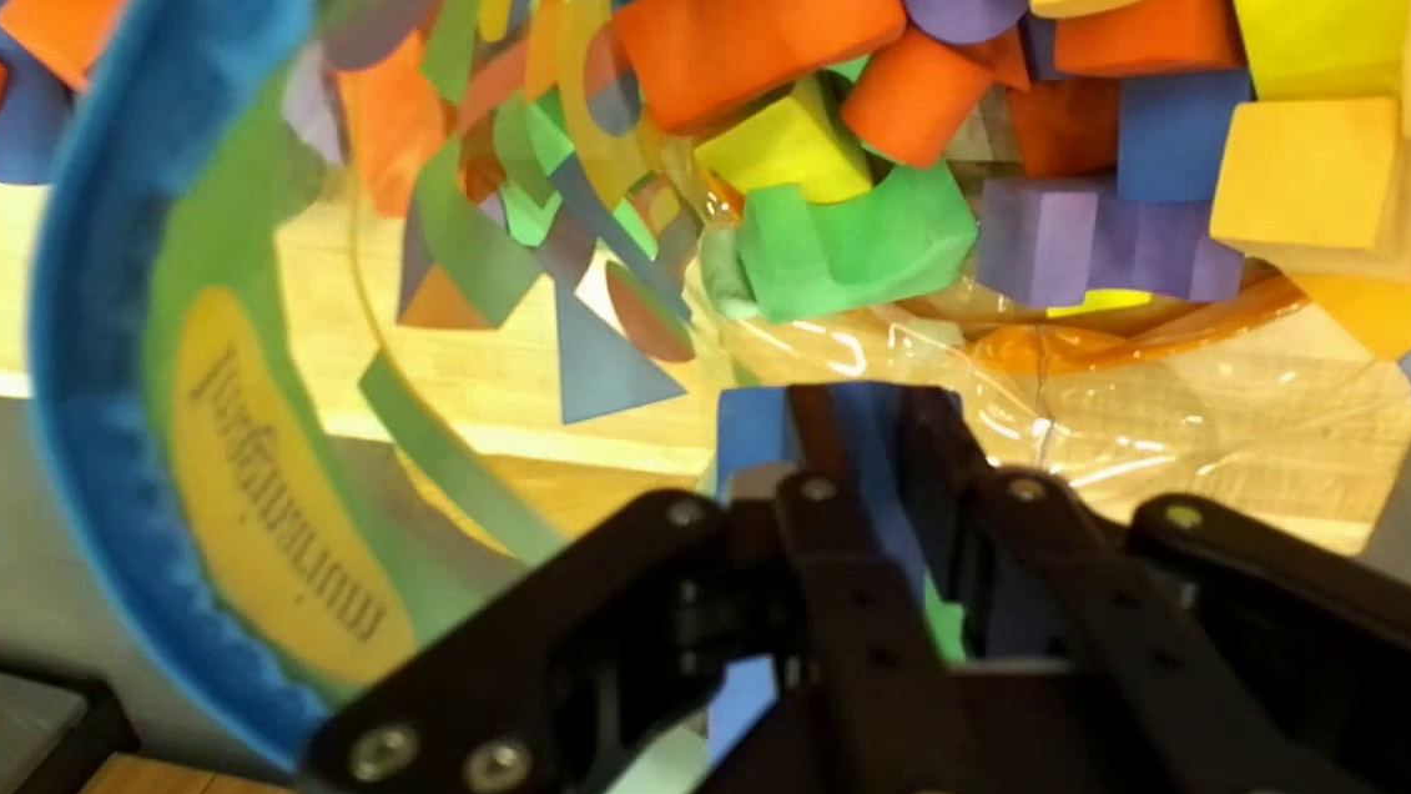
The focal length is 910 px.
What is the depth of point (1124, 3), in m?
0.239
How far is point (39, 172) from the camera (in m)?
0.406
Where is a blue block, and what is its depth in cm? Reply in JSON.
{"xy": [752, 420], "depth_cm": 16.5}
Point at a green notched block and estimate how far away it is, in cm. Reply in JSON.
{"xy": [857, 242], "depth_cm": 31.3}
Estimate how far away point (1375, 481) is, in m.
0.386
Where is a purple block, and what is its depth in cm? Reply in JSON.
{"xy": [1036, 239], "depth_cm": 28.0}
